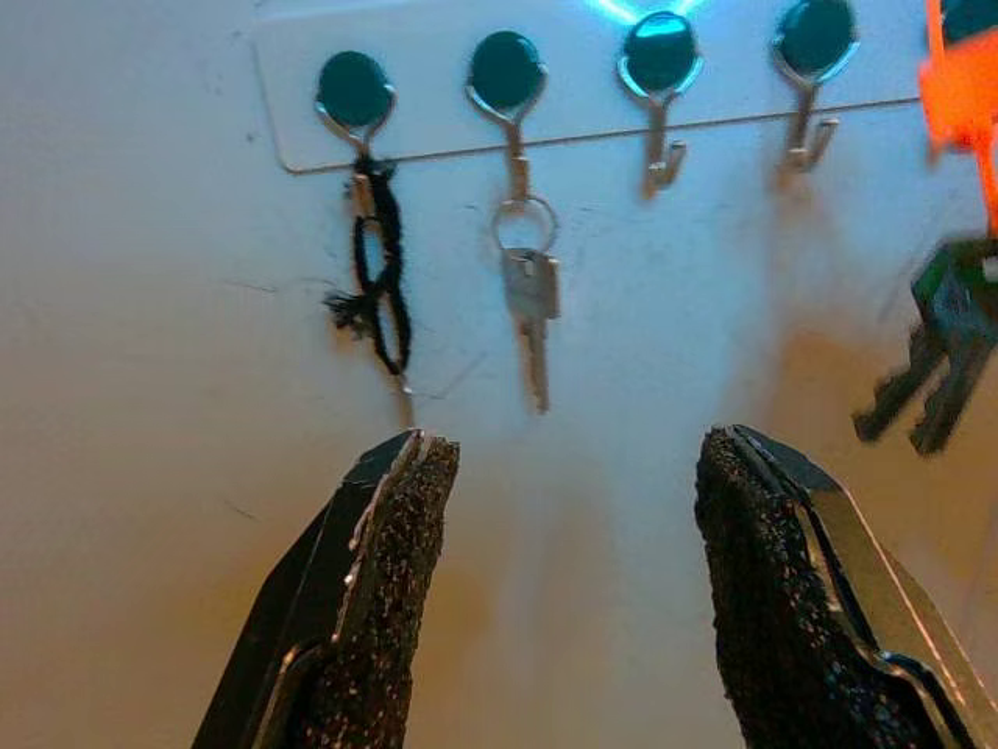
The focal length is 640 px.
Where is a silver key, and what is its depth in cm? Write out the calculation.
Position in the image: (527, 269)
Edge pixels: (529, 249), (535, 396)
Size in the image = sqrt((535 - 529)^2 + (396 - 249)^2) = 147 px
True size: about 4.1 cm
Distance = focal length * true size / size in the image = 640 * 4.1 / 147 = 17.9 cm
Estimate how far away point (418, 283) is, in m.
0.173
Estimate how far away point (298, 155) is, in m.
0.161
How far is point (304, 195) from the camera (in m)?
0.164
